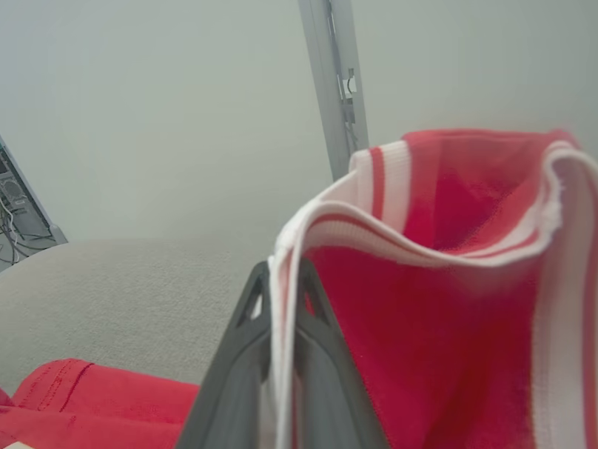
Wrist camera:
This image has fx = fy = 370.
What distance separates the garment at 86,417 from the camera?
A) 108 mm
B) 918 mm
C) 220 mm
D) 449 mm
C)
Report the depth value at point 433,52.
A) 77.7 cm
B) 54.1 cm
B)
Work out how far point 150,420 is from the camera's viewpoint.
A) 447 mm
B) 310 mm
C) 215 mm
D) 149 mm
C)
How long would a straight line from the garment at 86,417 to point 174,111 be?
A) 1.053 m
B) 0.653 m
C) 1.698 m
B)
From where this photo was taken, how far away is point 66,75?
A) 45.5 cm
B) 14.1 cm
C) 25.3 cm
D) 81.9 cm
D)
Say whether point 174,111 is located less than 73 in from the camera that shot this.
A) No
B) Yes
B)
